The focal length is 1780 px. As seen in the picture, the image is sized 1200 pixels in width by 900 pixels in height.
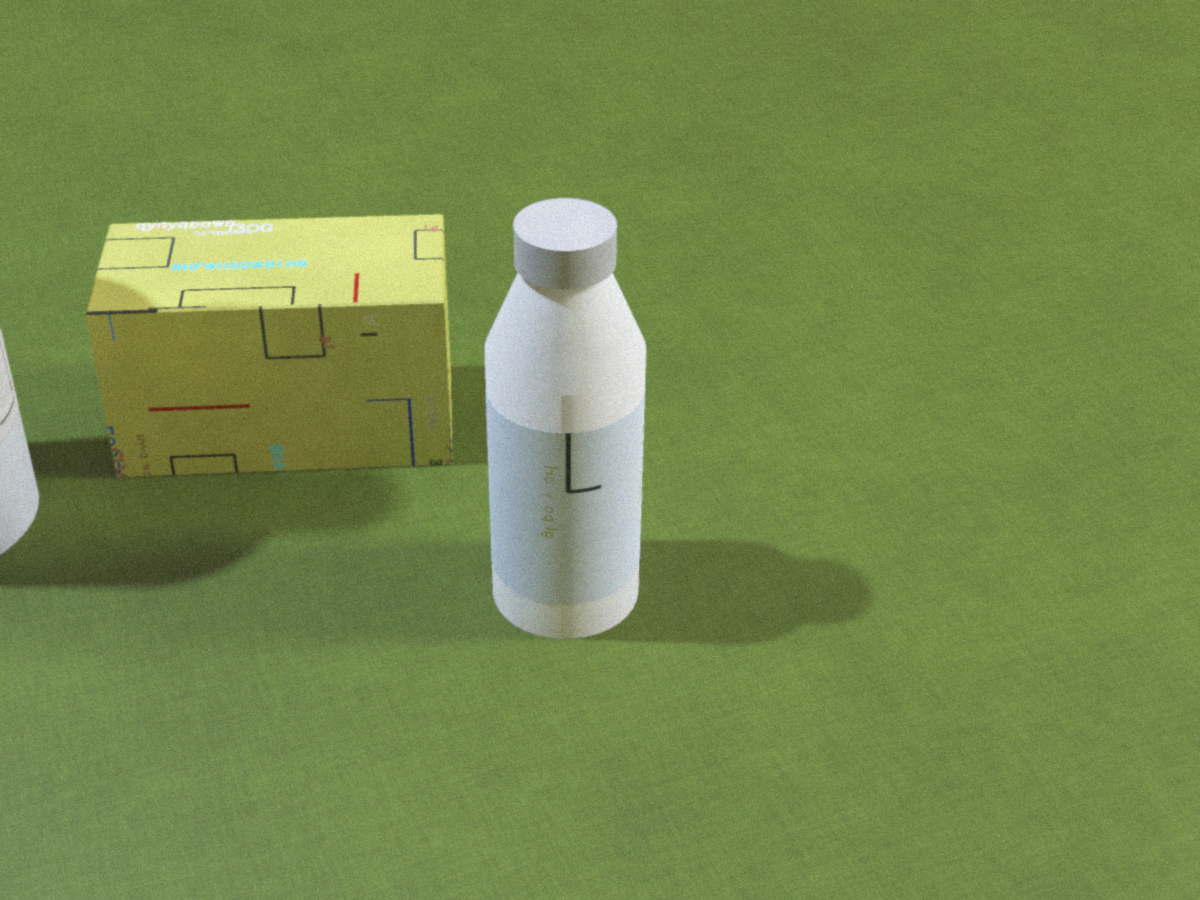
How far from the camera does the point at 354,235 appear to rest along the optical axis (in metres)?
0.65

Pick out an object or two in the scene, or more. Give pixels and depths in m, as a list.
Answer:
- bottle [565,428]: 0.532 m

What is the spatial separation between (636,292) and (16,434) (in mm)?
265

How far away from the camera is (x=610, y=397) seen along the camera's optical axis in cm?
53.0

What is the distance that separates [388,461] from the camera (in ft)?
2.14

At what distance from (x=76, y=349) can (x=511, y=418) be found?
0.26 m

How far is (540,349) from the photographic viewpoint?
0.52 metres

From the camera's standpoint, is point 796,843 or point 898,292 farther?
point 898,292

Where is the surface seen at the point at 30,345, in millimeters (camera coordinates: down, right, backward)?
(-42, -229, -716)

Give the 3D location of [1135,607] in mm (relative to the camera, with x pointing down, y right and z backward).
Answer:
(53, 180, -599)

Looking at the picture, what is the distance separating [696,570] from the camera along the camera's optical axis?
612 mm

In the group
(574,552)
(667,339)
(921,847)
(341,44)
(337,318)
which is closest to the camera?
(921,847)

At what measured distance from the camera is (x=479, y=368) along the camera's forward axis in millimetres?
706

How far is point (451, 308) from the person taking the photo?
741 millimetres

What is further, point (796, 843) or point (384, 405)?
point (384, 405)

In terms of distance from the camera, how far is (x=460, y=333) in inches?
28.58

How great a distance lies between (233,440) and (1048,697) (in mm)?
296

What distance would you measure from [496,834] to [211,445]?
201 mm
